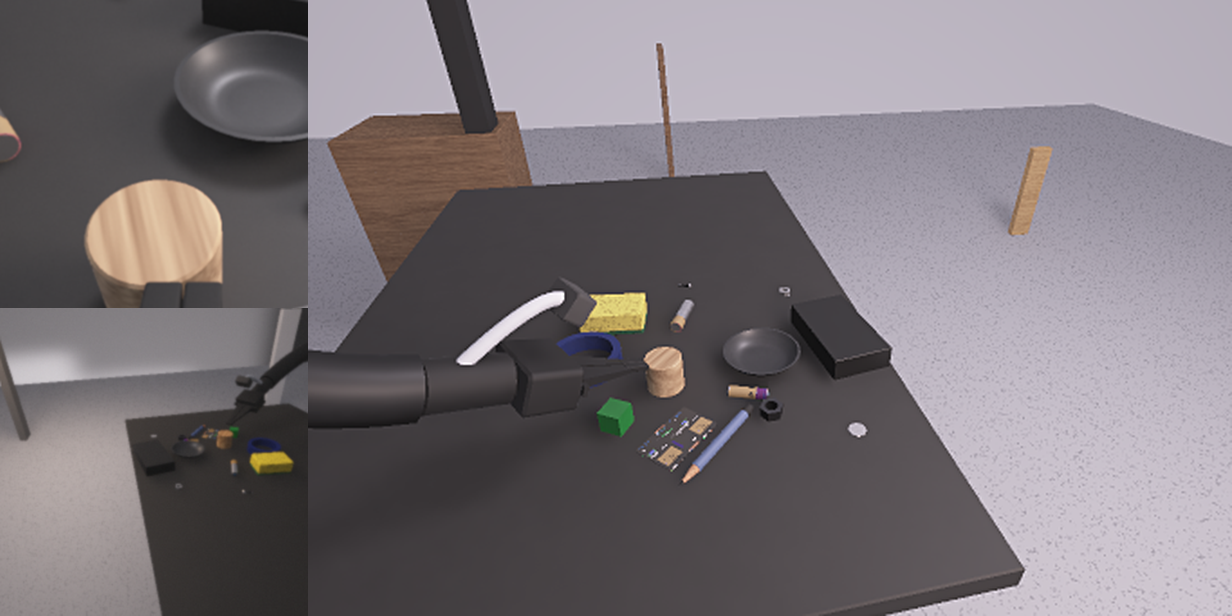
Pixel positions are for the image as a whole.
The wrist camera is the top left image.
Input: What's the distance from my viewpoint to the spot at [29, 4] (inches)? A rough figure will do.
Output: Roughly 16 inches.
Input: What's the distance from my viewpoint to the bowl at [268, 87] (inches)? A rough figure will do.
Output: Roughly 11 inches.
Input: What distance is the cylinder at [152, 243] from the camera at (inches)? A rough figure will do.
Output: Roughly 6 inches.
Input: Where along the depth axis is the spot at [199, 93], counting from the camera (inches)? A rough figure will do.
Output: Roughly 11 inches.
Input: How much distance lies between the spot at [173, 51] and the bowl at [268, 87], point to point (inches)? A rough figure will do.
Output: Roughly 3 inches.
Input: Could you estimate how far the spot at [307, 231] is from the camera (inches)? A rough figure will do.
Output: Roughly 8 inches.
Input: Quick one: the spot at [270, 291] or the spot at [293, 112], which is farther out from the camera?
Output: The spot at [293, 112].
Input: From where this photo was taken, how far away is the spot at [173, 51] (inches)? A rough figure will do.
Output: Roughly 13 inches.
